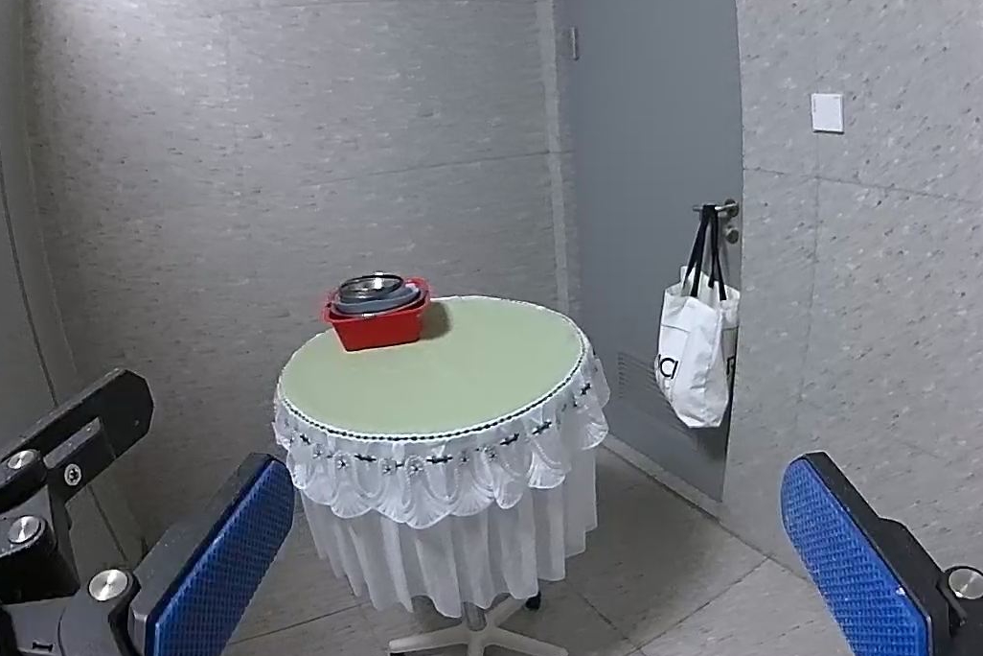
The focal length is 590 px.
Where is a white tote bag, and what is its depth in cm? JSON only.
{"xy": [697, 337], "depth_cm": 162.8}
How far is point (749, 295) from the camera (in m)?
1.57
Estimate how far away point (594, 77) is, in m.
1.98
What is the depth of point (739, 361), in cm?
166.1
